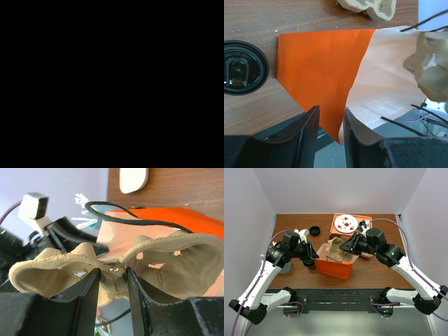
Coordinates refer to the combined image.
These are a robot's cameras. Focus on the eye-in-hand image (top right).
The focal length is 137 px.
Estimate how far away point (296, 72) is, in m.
0.225
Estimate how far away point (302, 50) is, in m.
0.202
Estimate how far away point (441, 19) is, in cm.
62.3
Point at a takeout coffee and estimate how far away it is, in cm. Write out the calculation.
Location: (243, 68)
Edges: (246, 42), (246, 94)
Apparent size = 94 - 42 = 52 px
Actual size ≈ 8.4 cm
Distance from the camera = focal length * actual size / apparent size = 137 * 8.4 / 52 = 22.1 cm
